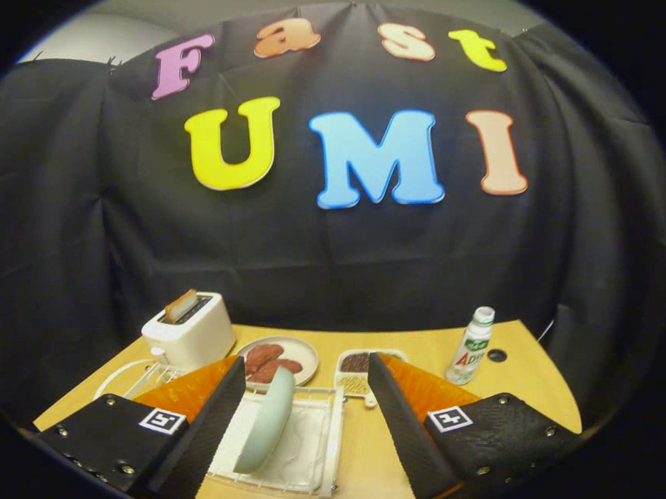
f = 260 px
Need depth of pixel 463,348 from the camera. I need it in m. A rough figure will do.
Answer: 0.39m
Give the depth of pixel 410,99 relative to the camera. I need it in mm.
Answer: 583mm
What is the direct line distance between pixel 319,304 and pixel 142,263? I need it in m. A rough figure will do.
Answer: 0.62m
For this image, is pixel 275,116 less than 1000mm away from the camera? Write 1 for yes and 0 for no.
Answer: 1
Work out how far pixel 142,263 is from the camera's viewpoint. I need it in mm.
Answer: 699mm
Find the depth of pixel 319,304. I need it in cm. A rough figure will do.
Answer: 74cm
